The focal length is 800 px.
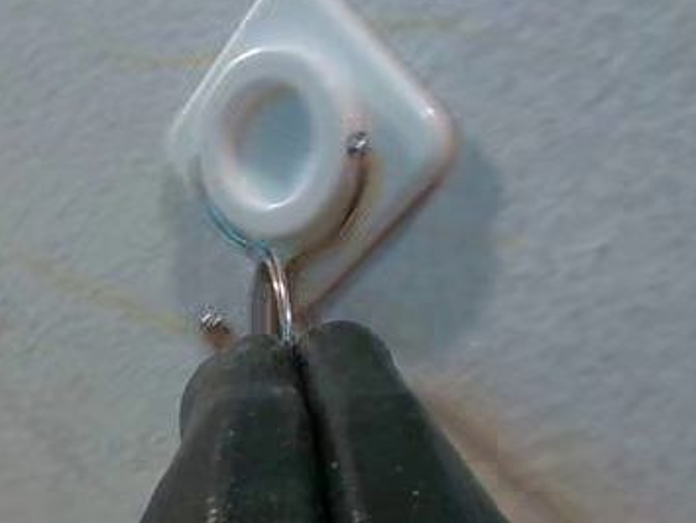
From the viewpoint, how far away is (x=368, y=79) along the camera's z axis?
0.127m

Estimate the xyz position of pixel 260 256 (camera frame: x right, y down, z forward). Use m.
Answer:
(-0.016, -0.001, 0.142)

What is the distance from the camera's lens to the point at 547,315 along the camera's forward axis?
120 millimetres

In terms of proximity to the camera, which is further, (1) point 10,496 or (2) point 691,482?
(1) point 10,496

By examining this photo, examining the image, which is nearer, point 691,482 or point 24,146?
point 691,482

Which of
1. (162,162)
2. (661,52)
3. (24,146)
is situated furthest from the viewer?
(24,146)

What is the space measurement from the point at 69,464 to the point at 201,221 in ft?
0.252

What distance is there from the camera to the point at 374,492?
0.064 m

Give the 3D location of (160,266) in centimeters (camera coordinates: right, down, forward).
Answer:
(-3.9, 0.1, 16.2)

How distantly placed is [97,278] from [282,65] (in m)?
0.071

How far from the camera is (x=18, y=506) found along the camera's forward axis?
0.199 metres

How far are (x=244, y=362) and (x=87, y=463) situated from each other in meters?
0.102

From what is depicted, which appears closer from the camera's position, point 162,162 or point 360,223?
point 360,223

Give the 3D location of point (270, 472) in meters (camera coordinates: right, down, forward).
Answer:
(-0.007, 0.018, 0.066)

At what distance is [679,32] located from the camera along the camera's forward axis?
10.9cm

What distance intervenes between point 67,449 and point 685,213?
0.145m

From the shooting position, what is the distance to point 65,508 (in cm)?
18.8

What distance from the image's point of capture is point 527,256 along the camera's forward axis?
121mm

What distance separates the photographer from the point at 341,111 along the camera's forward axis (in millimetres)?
127

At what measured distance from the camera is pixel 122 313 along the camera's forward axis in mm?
170

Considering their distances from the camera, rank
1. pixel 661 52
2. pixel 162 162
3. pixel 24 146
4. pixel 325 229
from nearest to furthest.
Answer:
pixel 661 52 < pixel 325 229 < pixel 162 162 < pixel 24 146

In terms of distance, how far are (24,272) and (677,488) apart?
149mm

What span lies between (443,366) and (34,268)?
0.110 meters
